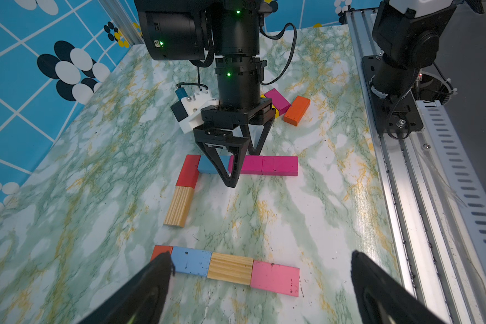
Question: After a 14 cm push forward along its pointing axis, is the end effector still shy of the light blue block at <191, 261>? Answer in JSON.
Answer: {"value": false}

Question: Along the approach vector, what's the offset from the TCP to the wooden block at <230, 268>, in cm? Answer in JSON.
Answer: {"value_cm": 9.6}

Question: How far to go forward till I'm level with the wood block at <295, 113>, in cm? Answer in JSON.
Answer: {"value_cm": 30.0}

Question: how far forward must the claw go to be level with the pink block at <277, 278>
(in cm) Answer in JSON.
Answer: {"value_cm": 8.2}

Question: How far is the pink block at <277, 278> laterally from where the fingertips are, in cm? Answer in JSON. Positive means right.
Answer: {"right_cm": 2.5}

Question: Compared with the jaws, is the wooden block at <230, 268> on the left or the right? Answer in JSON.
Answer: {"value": "left"}

